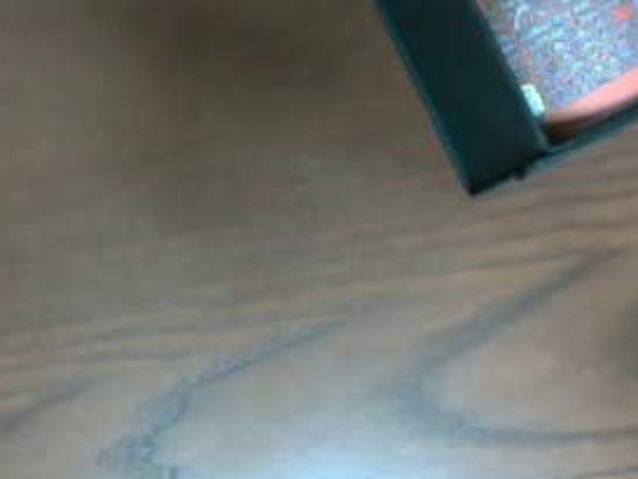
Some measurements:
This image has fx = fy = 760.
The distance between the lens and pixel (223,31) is twelve inches.
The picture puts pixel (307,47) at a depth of twelve inches.
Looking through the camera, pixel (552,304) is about twelve inches away.
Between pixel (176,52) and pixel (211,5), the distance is one inch.
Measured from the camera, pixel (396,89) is twelve inches away.
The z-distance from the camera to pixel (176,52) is twelve inches.
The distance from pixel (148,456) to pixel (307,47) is seven inches.
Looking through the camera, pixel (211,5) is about twelve inches away.
